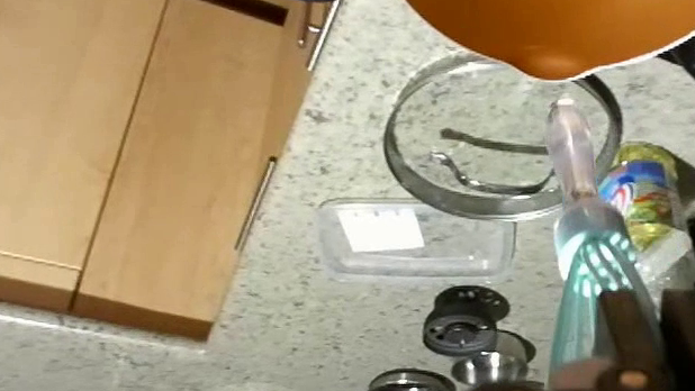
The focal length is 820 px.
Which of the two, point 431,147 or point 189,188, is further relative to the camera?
point 189,188

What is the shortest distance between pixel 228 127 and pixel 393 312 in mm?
602

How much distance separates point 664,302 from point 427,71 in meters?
0.610

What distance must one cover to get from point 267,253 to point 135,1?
33.24 inches

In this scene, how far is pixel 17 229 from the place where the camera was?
4.390 feet

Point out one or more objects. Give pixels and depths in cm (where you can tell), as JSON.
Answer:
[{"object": "whisk", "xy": [589, 261]}, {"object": "open pot", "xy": [558, 16], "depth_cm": 52.9}]

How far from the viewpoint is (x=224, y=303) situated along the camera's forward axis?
3.787ft

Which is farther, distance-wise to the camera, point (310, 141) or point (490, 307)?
point (490, 307)

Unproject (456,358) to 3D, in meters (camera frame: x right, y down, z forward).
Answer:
(0.148, 0.224, 1.112)

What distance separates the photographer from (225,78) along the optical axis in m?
1.648

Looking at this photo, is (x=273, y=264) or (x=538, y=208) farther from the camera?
(x=273, y=264)

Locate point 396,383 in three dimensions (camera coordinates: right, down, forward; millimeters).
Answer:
(74, 287, 1247)

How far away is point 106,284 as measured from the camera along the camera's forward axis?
132.7cm

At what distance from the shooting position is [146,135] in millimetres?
1510

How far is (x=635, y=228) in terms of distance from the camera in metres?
0.747

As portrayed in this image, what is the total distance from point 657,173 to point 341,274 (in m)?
0.402

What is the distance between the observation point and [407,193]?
89.7cm

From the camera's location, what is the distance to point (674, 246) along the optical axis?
0.755m
